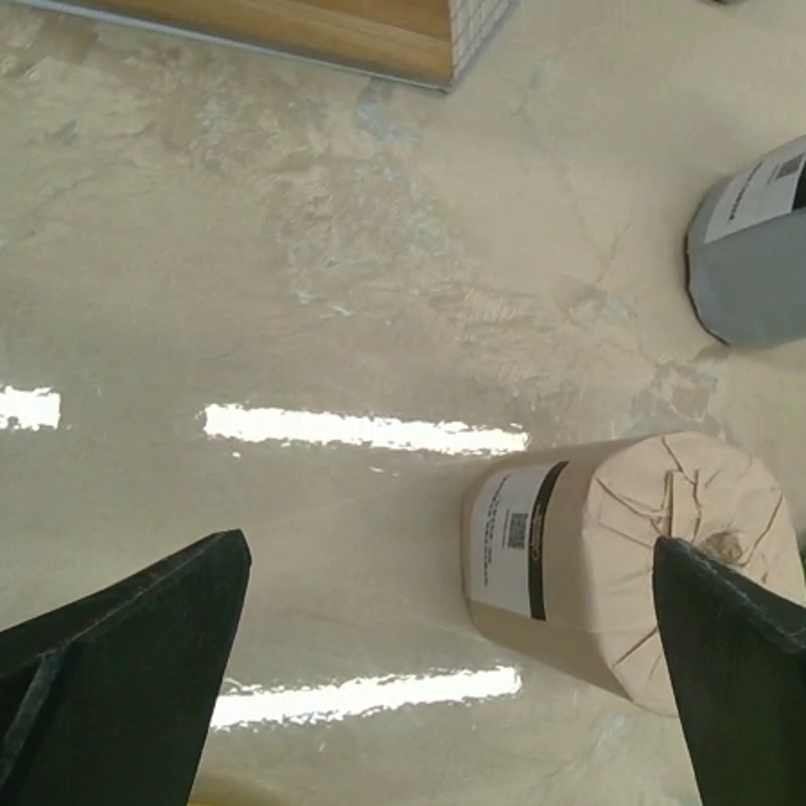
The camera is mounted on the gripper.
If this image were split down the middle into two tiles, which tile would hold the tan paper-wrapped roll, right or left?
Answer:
right
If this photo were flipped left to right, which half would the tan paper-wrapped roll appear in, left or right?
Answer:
left
